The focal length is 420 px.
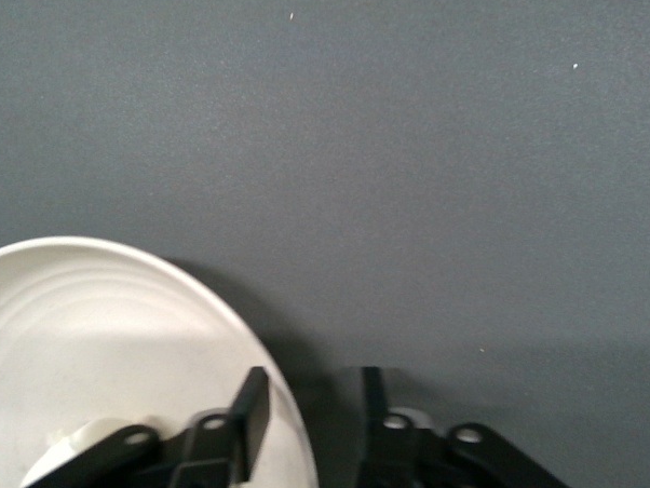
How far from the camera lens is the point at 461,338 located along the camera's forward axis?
16.1 cm

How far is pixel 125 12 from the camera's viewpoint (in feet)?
0.604

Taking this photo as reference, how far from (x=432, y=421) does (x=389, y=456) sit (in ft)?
0.235

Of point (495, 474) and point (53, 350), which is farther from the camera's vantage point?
point (53, 350)

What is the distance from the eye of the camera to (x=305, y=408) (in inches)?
6.84

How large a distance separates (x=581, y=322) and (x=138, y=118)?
199 mm

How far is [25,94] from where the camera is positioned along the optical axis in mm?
195

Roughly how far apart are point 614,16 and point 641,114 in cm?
3.7

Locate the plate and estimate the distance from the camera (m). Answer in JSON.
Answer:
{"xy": [106, 334], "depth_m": 0.180}

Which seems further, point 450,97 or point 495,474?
point 450,97

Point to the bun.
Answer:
[73, 445]

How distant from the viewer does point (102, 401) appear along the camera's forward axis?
0.181 metres

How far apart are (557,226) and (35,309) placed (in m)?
0.217

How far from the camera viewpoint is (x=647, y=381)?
14.9 cm

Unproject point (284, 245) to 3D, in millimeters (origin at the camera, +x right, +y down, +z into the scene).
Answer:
(-17, 1, 173)

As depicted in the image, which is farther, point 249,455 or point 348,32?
point 348,32

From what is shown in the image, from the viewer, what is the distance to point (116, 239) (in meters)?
0.188

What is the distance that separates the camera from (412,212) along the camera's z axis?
0.163 metres

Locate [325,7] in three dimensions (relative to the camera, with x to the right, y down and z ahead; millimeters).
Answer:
(0, -95, 167)
